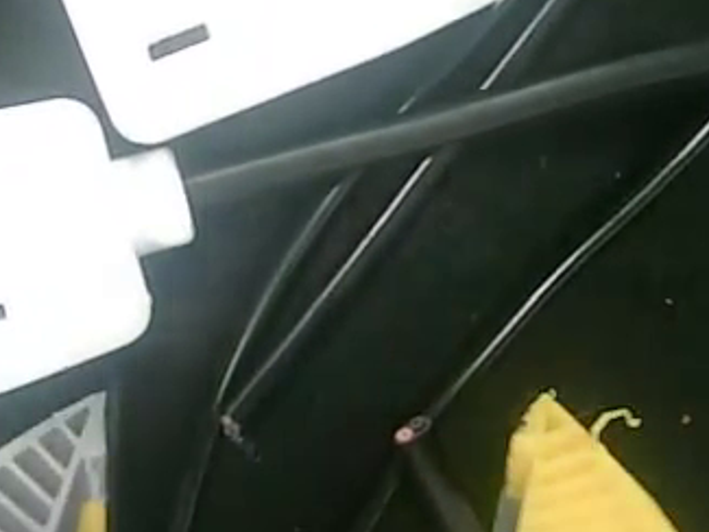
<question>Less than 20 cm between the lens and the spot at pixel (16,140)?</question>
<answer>yes</answer>
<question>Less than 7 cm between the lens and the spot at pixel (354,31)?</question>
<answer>no</answer>
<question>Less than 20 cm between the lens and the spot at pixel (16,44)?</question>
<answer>yes</answer>
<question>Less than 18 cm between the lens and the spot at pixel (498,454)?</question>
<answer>yes</answer>
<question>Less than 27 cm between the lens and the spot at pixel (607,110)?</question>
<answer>yes</answer>
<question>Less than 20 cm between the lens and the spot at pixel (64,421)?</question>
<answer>yes</answer>
